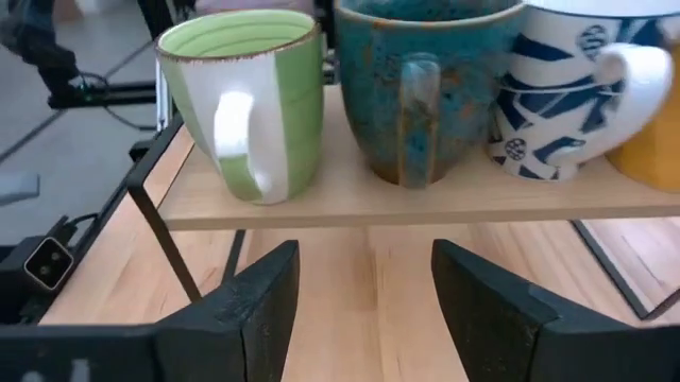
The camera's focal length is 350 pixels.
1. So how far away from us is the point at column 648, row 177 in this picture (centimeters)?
22.7
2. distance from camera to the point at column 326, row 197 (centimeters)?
23.7
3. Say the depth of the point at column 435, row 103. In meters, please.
0.139
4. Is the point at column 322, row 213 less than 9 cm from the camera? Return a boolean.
false
